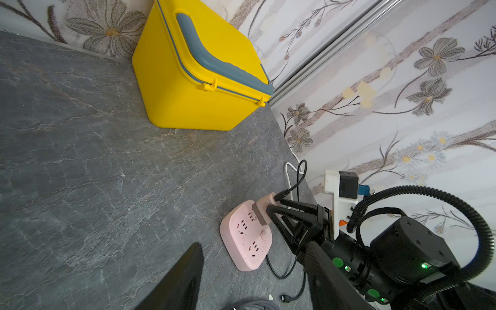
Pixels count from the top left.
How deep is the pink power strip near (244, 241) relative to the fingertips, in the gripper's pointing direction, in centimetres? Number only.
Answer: 14
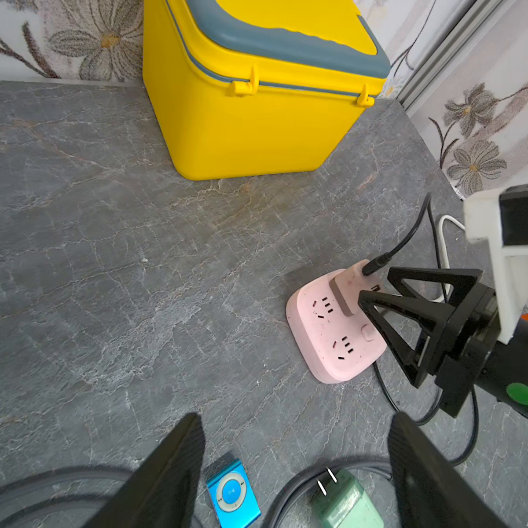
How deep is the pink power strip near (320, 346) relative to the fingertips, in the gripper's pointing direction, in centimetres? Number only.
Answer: 16
